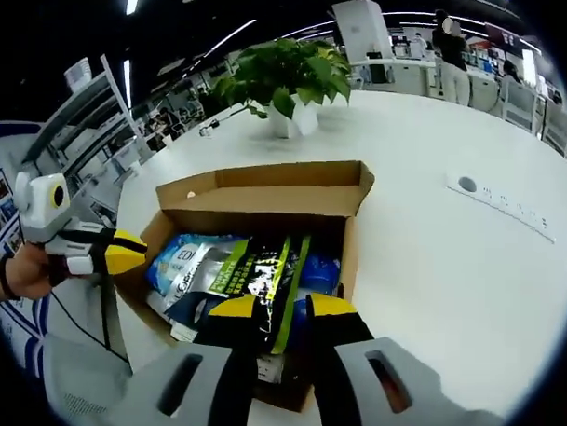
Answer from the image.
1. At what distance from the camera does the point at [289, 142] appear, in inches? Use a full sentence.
The point at [289, 142] sits 20.4 inches from the camera.
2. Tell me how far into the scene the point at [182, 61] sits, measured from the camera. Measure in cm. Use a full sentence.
The camera sees the point at [182, 61] at a depth of 385.8 centimeters.
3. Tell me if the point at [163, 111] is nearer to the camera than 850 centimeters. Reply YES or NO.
YES.
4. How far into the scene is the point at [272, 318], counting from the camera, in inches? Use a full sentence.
Relative to the camera, the point at [272, 318] sits at a depth of 5.2 inches.
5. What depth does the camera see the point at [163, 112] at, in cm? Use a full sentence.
The point at [163, 112] sits 436.0 centimeters from the camera.
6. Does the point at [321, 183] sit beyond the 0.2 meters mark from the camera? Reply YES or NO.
YES.
